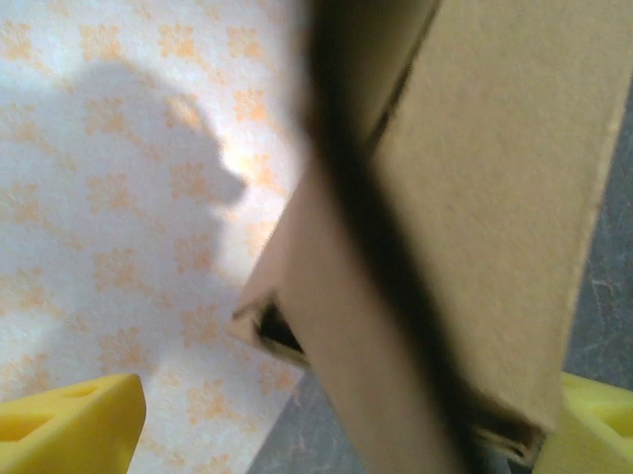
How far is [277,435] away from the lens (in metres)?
0.50

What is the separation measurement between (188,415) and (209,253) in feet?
0.67

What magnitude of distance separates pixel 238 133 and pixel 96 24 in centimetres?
21.4

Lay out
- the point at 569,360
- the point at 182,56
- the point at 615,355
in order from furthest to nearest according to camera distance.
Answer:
the point at 182,56 → the point at 569,360 → the point at 615,355

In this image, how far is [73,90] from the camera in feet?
1.51

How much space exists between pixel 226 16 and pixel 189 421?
1.803 feet

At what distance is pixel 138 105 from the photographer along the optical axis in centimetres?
49.0

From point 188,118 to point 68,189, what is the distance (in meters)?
0.17

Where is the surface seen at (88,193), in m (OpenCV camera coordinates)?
(-0.264, -0.053, 0.458)

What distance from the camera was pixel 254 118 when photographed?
1.819 feet

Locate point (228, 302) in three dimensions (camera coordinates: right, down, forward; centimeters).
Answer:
(-10.9, 8.6, 51.4)

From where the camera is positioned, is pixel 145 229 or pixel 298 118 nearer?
pixel 145 229

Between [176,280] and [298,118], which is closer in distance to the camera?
[176,280]

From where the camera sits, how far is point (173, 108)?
508 mm

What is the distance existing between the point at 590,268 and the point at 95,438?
34.6 centimetres

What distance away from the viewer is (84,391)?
0.08 m

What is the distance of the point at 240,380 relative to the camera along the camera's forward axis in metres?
0.51

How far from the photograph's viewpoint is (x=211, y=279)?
20.00 inches

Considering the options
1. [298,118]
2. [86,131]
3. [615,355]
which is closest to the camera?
[615,355]

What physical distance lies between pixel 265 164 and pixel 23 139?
287mm

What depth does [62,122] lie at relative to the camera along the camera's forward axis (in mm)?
453

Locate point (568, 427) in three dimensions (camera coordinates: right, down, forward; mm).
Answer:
(46, 34, 69)
